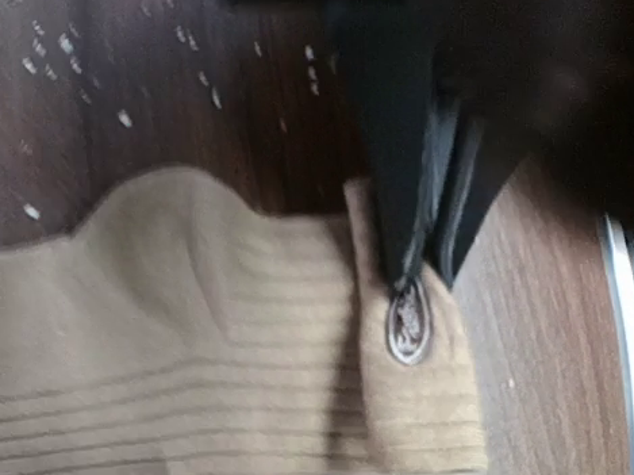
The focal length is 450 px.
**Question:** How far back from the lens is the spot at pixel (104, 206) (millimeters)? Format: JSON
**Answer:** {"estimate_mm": 127}

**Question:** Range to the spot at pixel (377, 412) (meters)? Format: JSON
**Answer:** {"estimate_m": 0.106}

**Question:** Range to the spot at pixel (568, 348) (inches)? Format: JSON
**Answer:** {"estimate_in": 5.8}

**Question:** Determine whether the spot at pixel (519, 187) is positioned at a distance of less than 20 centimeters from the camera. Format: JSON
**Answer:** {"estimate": true}

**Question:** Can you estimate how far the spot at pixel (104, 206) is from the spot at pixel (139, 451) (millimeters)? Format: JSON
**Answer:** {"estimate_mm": 74}

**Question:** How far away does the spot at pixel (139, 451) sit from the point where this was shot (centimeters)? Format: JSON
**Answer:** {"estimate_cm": 11.5}

